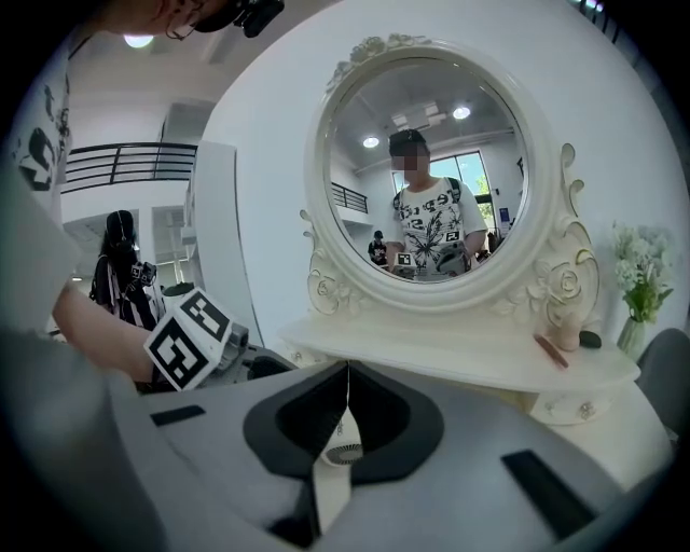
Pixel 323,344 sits 13 inches from the camera.
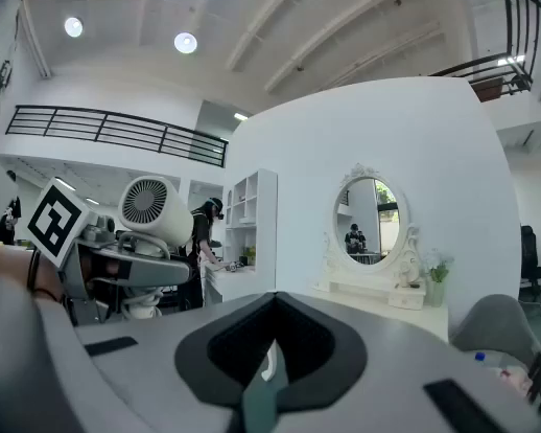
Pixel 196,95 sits 147 inches from the camera.
